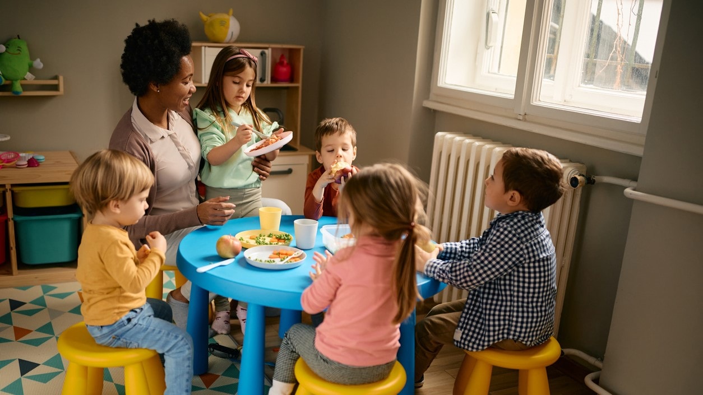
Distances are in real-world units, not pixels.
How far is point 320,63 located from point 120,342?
9.06ft

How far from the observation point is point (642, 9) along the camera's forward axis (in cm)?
227

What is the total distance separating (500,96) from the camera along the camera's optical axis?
2723 millimetres

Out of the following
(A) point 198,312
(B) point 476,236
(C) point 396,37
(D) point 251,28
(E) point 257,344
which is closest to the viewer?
(E) point 257,344

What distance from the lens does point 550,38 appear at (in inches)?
101

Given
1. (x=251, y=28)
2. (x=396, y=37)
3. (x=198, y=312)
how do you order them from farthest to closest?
1. (x=251, y=28)
2. (x=396, y=37)
3. (x=198, y=312)

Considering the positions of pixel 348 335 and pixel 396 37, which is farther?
pixel 396 37

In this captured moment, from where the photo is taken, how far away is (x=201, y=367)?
2.27m

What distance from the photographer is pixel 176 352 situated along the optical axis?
1.75 meters

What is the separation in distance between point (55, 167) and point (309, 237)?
1814 millimetres

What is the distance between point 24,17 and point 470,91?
2.40 m

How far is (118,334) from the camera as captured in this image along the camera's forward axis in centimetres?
167

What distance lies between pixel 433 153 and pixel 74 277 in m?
1.98

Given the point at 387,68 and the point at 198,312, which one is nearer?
the point at 198,312

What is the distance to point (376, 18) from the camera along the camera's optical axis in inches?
133

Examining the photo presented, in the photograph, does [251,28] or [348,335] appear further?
[251,28]

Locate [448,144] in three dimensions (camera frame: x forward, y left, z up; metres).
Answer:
(2.78, -0.45, 0.24)

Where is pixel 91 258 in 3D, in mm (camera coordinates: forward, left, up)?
(1629, 707, -166)

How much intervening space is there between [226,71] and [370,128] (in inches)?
48.7

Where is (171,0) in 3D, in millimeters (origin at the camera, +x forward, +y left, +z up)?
(3537, 1059, 1163)

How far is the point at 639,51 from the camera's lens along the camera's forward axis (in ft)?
7.49

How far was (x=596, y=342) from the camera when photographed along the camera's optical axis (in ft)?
7.79

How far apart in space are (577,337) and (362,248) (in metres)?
1.38
